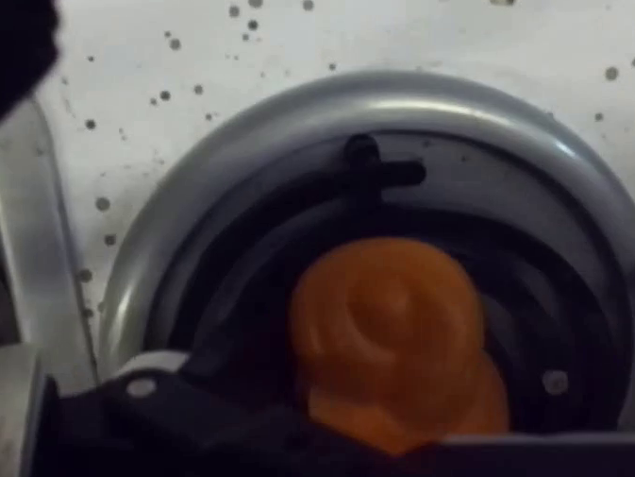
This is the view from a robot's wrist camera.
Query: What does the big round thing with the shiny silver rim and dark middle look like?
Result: It looks like a stove burner with a metal drip pan.
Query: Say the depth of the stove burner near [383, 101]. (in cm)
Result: approx. 13.4 centimetres
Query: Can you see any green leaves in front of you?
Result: No, there aren't any.
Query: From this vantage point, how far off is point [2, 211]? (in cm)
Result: approx. 14.9 centimetres
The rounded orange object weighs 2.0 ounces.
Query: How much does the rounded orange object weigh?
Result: The rounded orange object weighs 2.0 ounces.
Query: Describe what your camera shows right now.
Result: I'm looking down at a white surface with dark speckles and a large round fixture with a silver metal rim and a dark center. A smooth, rounded orange object sits over the dark center. Dark parts, probably of my gripper, show along the lower edge.
